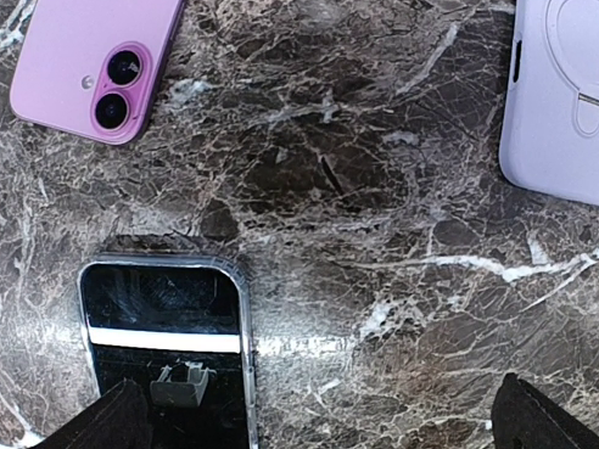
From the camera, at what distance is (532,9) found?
14.2 centimetres

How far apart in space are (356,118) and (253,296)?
0.275ft

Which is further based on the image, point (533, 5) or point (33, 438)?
point (33, 438)

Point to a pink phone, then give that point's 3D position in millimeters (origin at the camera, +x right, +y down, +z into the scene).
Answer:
[115,16], at (-77, -83, 145)

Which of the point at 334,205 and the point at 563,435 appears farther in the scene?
the point at 334,205

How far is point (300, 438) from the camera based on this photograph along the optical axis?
0.611 ft

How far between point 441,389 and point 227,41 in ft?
0.601

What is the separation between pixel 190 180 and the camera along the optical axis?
0.164 metres

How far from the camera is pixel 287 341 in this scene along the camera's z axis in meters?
0.177

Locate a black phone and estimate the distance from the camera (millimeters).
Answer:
(168,374), 168 millimeters

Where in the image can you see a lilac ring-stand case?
[576,45]

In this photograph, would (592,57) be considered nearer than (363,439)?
Yes

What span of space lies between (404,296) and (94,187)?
0.141 metres

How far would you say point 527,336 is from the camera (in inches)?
7.04

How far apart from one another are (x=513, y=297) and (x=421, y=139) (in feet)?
0.282

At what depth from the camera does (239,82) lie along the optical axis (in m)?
0.158

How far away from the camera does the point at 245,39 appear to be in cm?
15.5

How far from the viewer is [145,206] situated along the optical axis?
0.166m

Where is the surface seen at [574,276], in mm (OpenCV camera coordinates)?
(134, 28, 174)

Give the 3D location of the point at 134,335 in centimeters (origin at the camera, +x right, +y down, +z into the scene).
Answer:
(-7.0, 4.7, 16.5)
